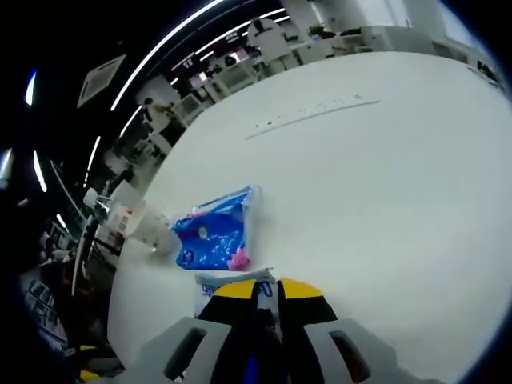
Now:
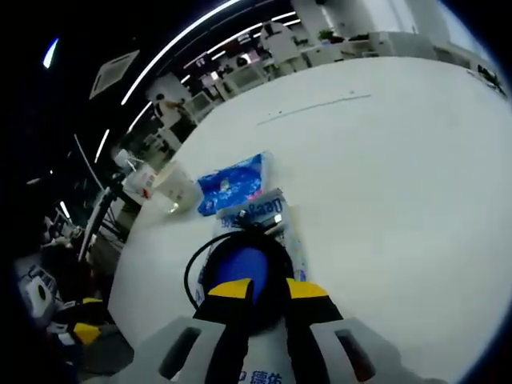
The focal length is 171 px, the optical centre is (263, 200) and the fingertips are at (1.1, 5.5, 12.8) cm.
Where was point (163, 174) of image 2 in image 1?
[137, 216]
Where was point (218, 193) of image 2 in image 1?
[196, 241]
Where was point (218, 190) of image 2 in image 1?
[196, 238]
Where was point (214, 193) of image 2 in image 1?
[193, 241]
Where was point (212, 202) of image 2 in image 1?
[191, 253]
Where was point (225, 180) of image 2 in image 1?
[203, 228]
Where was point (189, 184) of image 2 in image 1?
[164, 229]
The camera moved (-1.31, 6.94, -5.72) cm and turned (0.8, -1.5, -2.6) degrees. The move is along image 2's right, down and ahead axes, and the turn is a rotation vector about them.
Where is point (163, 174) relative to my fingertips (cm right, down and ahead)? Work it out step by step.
In image 1: (137, 216)
Lens distortion: too large to triangulate
Estimated depth: about 27.5 cm
Right of the camera: about -18.7 cm
Down from the camera: about -4.9 cm
From the fingertips = (right, down, depth) - fingertips = (-18.7, -4.9, 27.5) - (1.1, 5.5, 12.8) = (-19.8, -10.4, 14.7) cm
Between the fingers? no
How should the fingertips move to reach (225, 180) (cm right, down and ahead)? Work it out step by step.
In image 1: (203, 228)
Lens distortion: small
Corrected for the turn = (203, 228) rotated by (-0.8, 1.5, 2.6) degrees = (207, 228)
Parallax in y = 228 - 180 = 48 px
Pixels from centre = 228 - 200 = 28 px
Depth = (focal length * move down - pixels from centre * move ahead) / parallax = (171 * 6.94 - 28 * (-5.72)) / 48 = (1186.74 - (-160.16)) / 48 = 1346.9 / 48 = 28.1 cm
Right of the camera: about -6.5 cm
Down from the camera: about -3.5 cm
From the fingertips = (right, down, depth) - fingertips = (-6.5, -3.5, 28.1) - (1.1, 5.5, 12.8) = (-7.6, -9.0, 15.3) cm
Between the fingers? no
